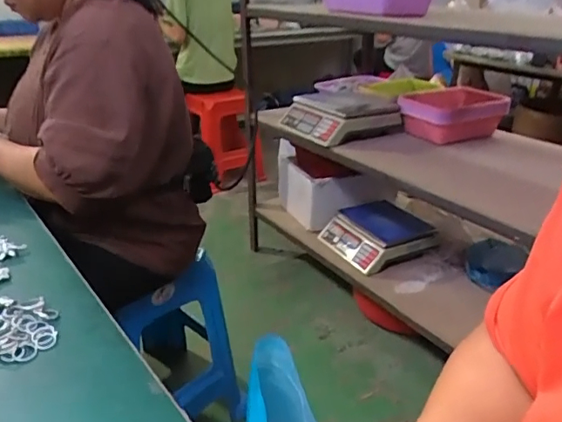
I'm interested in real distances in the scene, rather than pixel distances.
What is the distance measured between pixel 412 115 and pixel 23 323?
103.2cm

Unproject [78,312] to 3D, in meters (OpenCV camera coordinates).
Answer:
(-0.219, 0.110, 0.536)

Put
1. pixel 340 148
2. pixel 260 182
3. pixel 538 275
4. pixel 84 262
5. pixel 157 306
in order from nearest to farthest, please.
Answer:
pixel 538 275
pixel 84 262
pixel 157 306
pixel 340 148
pixel 260 182

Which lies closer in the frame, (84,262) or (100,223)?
(100,223)

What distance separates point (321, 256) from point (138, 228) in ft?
2.984

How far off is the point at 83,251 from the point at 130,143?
0.244 m

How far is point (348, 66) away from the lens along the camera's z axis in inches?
104.13

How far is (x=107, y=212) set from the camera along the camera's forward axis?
2.678 feet

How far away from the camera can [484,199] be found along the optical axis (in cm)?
113.8

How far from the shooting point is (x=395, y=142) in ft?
4.221

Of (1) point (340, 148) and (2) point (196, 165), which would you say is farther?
(1) point (340, 148)

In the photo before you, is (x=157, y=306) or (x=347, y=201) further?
(x=347, y=201)

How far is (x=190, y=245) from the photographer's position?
0.977m

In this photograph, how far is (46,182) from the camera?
75.8 centimetres

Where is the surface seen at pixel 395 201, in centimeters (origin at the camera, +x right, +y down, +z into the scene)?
(37.1, -3.0, 160.6)

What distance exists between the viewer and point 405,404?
1.265 meters

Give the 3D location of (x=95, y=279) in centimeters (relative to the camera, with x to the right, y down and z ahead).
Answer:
(-35.7, 13.2, 95.1)

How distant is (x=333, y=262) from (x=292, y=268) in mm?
201

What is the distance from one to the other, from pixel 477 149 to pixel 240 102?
1.115 meters

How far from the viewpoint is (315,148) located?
137.8 centimetres

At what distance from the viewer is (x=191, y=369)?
1551mm

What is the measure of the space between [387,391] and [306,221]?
0.605 metres

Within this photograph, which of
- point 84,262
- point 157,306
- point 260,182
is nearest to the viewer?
point 84,262
